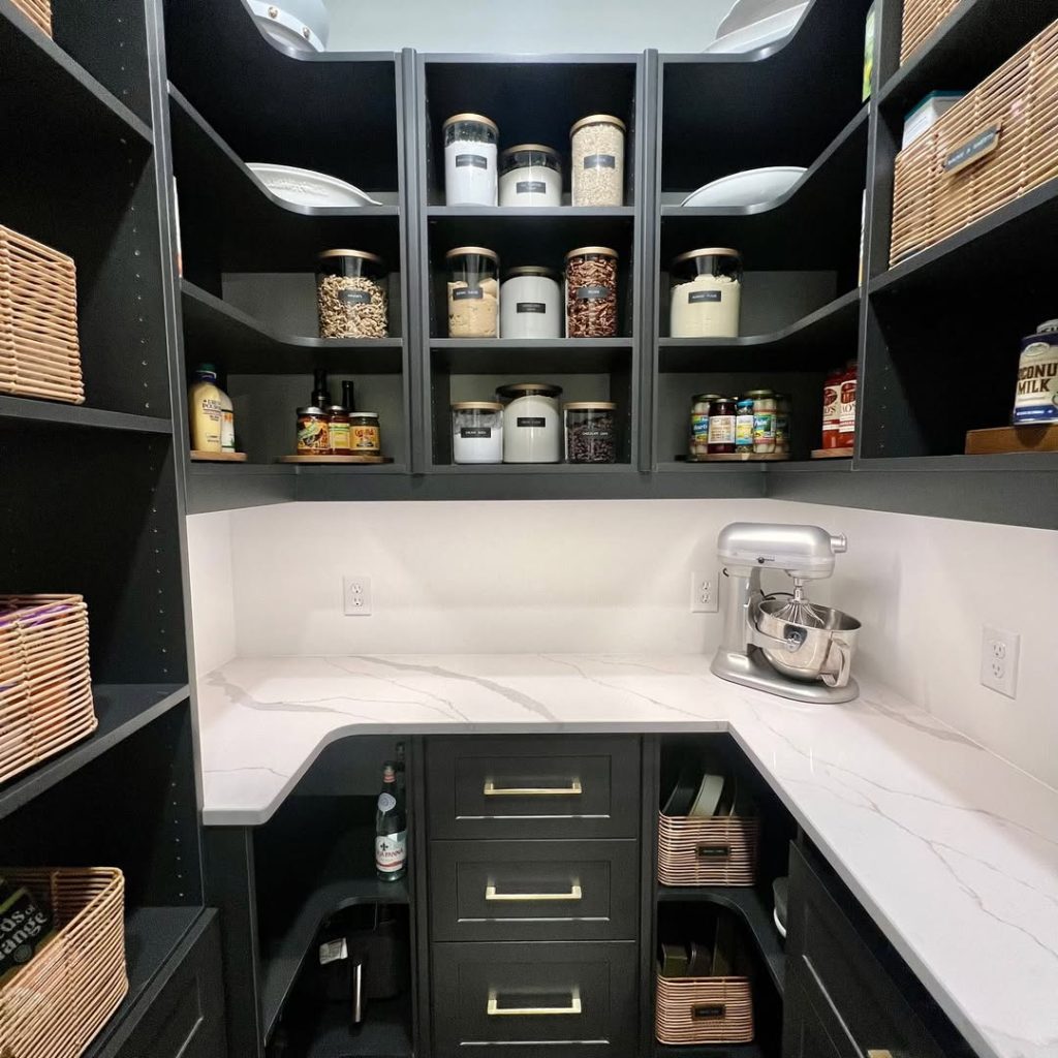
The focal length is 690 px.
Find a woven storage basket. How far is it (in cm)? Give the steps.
Location: (707, 850)
Edge pixels: (658, 850), (756, 848)
Apparent span = √((756 - 658)² + (850 - 848)²) = 98 px
Actual span ≈ 23.7 cm
Distance = focal length × actual span / apparent span = 690 × 23.7 / 98 = 166.9 cm
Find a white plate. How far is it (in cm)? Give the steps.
Location: (308, 186)
Edge pixels: (247, 167), (381, 205)
Apparent span = √((381 - 247)² + (205 - 167)²) = 139 px
Actual span ≈ 32.3 cm
Distance = focal length × actual span / apparent span = 690 × 32.3 / 139 = 160.3 cm
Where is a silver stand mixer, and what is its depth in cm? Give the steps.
Location: (784, 619)
Edge pixels: (758, 524), (807, 699)
Apparent span = √((807 - 758)² + (699 - 524)²) = 182 px
Actual span ≈ 44.4 cm
Distance = focal length × actual span / apparent span = 690 × 44.4 / 182 = 168.3 cm
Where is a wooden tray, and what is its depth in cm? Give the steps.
Location: (336, 459)
Edge pixels: (277, 459), (393, 460)
Apparent span = √((393 - 277)² + (460 - 459)²) = 116 px
Actual span ≈ 28.2 cm
Distance = focal length × actual span / apparent span = 690 × 28.2 / 116 = 167.7 cm
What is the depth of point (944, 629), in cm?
154.3
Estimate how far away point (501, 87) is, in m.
1.588
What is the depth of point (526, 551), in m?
2.053
